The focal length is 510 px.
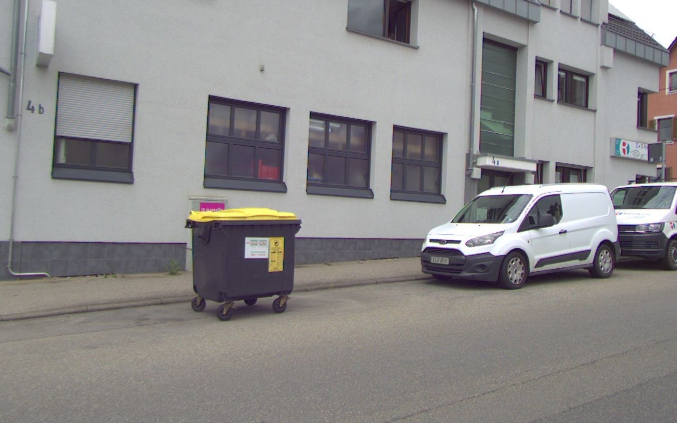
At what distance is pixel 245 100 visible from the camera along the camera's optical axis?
10674 millimetres

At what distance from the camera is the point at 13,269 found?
8.19 meters

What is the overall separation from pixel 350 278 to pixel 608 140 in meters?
13.0

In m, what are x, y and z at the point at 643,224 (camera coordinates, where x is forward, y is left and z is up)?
(11.92, -6.73, -0.26)

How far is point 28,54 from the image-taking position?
817 centimetres

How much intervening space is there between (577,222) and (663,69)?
2612 centimetres

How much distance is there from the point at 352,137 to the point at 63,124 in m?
6.57

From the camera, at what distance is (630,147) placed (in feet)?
61.3

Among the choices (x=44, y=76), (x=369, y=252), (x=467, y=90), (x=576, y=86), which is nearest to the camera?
(x=44, y=76)

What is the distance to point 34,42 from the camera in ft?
24.4

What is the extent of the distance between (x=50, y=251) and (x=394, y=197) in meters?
7.76

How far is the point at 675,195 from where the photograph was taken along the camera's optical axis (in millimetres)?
12671

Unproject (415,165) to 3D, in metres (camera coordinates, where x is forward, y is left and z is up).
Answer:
(13.55, -2.01, 1.18)

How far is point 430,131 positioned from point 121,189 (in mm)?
8122

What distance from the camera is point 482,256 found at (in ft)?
28.7

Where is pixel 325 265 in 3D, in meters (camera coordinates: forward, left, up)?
(10.62, 0.28, -1.07)

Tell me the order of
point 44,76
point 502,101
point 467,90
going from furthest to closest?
point 502,101
point 467,90
point 44,76

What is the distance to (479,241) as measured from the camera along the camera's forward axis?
28.8 ft

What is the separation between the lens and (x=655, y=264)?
12.2m

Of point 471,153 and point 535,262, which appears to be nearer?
point 535,262

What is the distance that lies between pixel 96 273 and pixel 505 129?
12179mm

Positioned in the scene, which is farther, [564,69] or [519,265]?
[564,69]

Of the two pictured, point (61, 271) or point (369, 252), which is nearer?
point (61, 271)
